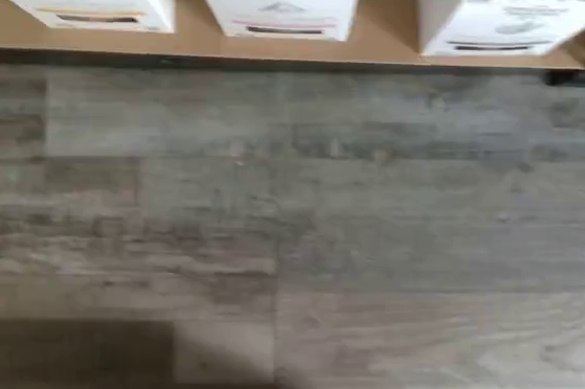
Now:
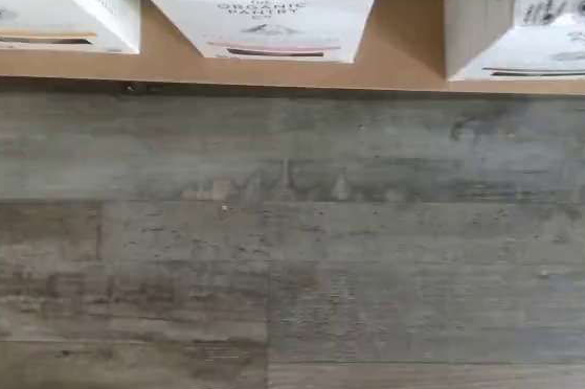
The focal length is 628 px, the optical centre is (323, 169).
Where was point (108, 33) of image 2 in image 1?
[153, 13]
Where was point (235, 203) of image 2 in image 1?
[249, 160]
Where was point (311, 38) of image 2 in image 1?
[313, 16]
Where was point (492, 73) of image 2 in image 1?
[454, 47]
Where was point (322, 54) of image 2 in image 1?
[321, 32]
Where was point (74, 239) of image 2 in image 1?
[115, 189]
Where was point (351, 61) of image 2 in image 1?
[343, 39]
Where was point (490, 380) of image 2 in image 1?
[458, 304]
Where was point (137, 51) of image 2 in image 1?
[171, 30]
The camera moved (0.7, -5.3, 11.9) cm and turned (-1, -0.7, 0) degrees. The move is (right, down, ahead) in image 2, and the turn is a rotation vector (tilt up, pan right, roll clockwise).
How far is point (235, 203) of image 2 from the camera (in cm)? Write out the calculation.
Match in image 1: (249, 160)
Lens distortion: small
Without the rotation = (249, 160) rotated by (1, 0.7, 0) degrees = (257, 149)
Parallax in y = 149 - 203 = -54 px
Pixels from centre = 149 - 169 = -20 px
Depth = (focal length * move down - pixels from centre * move ahead) / parallax = (628 * (-5.3) - (-20) * 11.9) / (-54) = (-3328.4 - (-238)) / (-54) = -3090.4 / (-54) = 57.2 cm
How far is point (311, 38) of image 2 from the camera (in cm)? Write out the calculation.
Match in image 1: (313, 16)
Lens distortion: small
Without the rotation = (313, 16) rotated by (1, 0.7, 0) degrees = (321, 4)
Parallax in y = 4 - 38 = -34 px
Pixels from centre = 4 - 169 = -165 px
Depth = (focal length * move down - pixels from centre * move ahead) / parallax = (628 * (-5.3) - (-165) * 11.9) / (-34) = (-3328.4 - (-1963.5)) / (-34) = -1364.9 / (-34) = 40.1 cm
